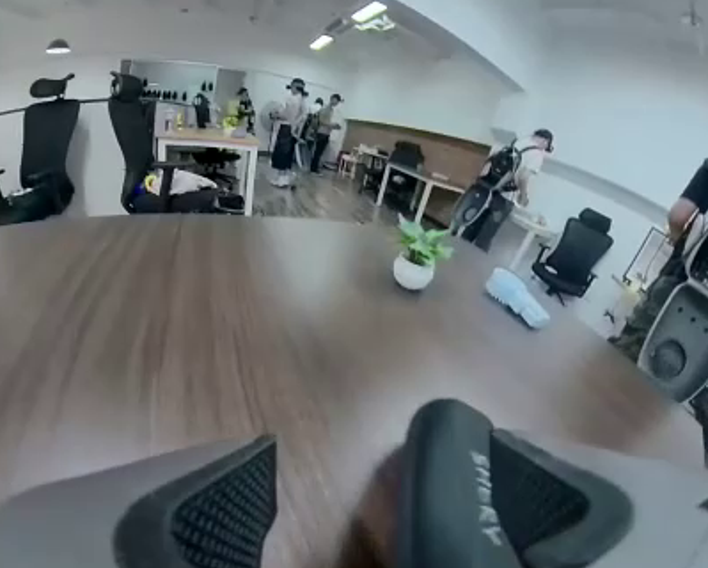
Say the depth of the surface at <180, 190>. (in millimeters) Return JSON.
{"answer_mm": 1427}
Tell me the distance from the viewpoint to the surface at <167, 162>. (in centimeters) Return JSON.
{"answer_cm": 128.1}
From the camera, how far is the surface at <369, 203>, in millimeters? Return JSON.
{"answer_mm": 4470}
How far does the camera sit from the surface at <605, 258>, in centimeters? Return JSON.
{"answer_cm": 202.1}
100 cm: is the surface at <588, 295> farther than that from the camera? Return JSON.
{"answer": true}
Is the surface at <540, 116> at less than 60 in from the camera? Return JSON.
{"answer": false}
